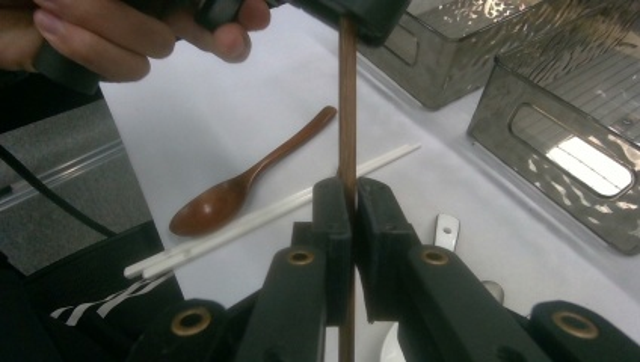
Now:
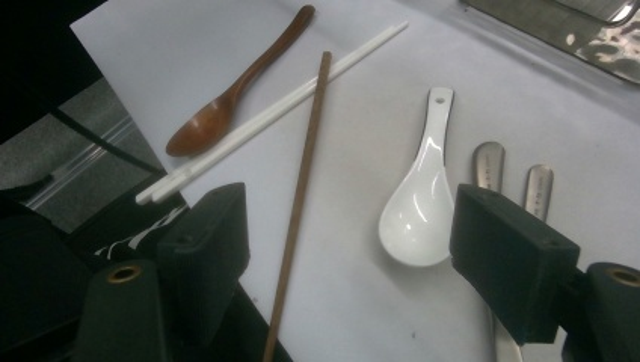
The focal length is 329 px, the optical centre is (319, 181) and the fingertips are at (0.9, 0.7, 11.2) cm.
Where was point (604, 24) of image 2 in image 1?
[596, 195]
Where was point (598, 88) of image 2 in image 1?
[586, 245]
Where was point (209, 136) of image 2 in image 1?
[215, 218]
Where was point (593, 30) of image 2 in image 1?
[586, 196]
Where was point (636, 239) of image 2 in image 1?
out of view
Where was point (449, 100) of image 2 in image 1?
[455, 231]
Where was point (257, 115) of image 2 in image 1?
[268, 204]
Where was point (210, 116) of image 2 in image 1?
[220, 197]
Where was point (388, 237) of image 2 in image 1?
out of view
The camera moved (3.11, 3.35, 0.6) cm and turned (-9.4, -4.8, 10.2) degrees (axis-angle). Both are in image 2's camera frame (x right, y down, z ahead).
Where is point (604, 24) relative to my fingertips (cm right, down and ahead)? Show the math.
Same point in image 1: (596, 195)
Lens distortion: small
With the camera's turn undone = (596, 195) rotated by (9.4, 4.8, -10.2) degrees = (646, 83)
Shift in y = 83 - 24 = 59 px
Pixels from centre = 83 - 181 = -98 px
Depth = (focal length * move down - pixels from centre * move ahead) / shift = (329 * 3.35 - (-98) * 0.6) / 59 = (1102.15 - (-58.8)) / 59 = 1160.95 / 59 = 19.7 cm
Right of the camera = (x - centre x) * depth / focal length = (604 - 319) * 19.7 / 329 = 17.1 cm
Down from the camera = (y - centre y) * depth / focal length = (24 - 181) * 19.7 / 329 = -9.4 cm
Offset = (right, down, depth) - fingertips = (17.1, -9.4, 19.7) - (0.9, 0.7, 11.2) = (16.2, -10.1, 8.5) cm
Would closing now pinch that exact spot? no
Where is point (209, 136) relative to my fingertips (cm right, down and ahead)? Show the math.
Same point in image 1: (215, 218)
Lens distortion: small
With the camera's turn undone = (215, 218) rotated by (9.4, 4.8, -10.2) degrees = (248, 179)
Shift in y = 179 - 136 = 43 px
Pixels from centre = 179 - 181 = -2 px
Depth = (focal length * move down - pixels from centre * move ahead) / shift = (329 * 3.35 - (-2) * 0.6) / 43 = (1102.15 - (-1.2)) / 43 = 1103.35 / 43 = 25.7 cm
Right of the camera = (x - centre x) * depth / focal length = (209 - 319) * 25.7 / 329 = -8.6 cm
Down from the camera = (y - centre y) * depth / focal length = (136 - 181) * 25.7 / 329 = -3.5 cm
Offset = (right, down, depth) - fingertips = (-8.6, -3.5, 25.7) - (0.9, 0.7, 11.2) = (-9.5, -4.2, 14.5) cm
Would closing now pinch that exact spot? no
